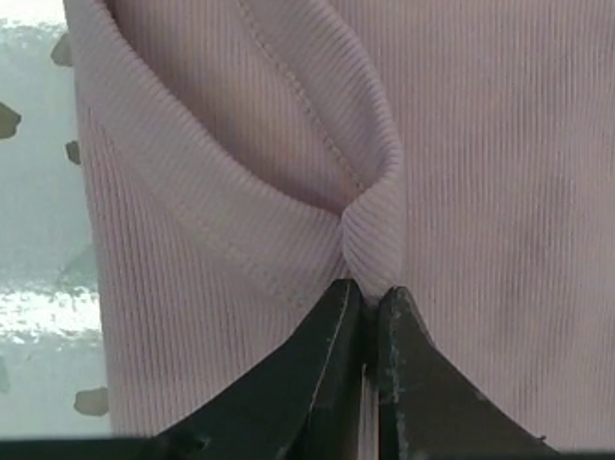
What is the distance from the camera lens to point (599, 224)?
18.7 cm

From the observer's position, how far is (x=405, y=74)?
0.574ft

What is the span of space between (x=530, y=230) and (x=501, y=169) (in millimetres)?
18

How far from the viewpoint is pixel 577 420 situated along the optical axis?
0.654 feet

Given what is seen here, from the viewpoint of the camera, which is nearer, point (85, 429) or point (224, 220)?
point (224, 220)

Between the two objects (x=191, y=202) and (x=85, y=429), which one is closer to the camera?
(x=191, y=202)

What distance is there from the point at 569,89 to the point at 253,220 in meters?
0.087

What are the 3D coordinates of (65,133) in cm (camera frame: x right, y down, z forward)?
(-5.6, -2.3, 17.6)

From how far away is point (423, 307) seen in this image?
7.44 inches

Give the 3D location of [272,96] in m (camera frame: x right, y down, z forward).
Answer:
(-0.008, -0.032, 0.172)

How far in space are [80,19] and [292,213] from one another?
6.2cm

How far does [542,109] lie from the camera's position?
0.179m

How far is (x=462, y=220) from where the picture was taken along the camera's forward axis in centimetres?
18.4

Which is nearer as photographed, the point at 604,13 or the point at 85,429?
the point at 604,13

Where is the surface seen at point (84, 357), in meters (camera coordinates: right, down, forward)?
(-0.054, 0.031, 0.189)

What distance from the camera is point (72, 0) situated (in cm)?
16.0

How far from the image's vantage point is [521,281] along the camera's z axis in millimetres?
188

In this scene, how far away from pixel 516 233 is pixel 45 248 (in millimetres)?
117

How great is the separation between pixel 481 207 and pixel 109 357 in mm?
99

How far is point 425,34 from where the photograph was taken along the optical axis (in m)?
0.173

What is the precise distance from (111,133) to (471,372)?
11.0 cm
